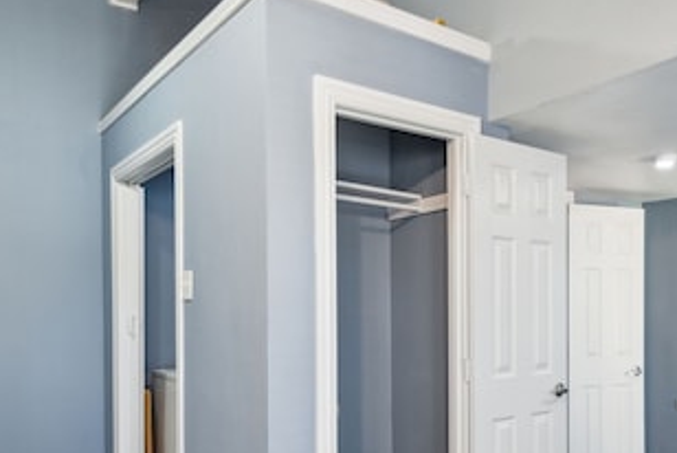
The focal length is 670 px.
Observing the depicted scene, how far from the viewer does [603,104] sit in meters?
2.77

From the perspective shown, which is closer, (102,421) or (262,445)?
(262,445)

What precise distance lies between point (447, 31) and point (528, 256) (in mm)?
1053

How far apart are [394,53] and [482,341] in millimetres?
1261

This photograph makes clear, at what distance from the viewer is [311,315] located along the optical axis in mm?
2500

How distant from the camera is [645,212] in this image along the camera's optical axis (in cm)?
481

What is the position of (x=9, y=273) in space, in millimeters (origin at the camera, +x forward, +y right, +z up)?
(4332, -1908, -315)

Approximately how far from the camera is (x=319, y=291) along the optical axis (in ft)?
8.23

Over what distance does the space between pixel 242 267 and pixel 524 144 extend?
1.59 m

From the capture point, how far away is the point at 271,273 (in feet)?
7.98

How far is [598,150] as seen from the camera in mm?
3472

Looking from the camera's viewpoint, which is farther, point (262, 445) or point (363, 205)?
point (363, 205)

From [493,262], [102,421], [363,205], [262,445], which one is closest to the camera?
[262,445]

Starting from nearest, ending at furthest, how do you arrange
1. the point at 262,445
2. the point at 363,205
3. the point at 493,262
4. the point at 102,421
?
the point at 262,445, the point at 493,262, the point at 363,205, the point at 102,421

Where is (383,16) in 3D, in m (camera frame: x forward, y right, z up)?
(2.81, 0.20, 0.82)

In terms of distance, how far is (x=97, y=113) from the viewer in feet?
15.3

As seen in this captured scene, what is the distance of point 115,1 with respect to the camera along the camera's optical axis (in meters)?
4.81

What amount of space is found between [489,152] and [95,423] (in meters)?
3.06

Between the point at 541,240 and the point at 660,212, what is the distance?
2.20 m

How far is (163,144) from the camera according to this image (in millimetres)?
3448

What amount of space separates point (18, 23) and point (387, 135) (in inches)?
93.8

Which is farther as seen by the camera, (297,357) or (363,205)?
(363,205)

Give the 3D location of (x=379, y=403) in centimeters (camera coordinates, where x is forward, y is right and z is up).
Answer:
(353, 22, -96)
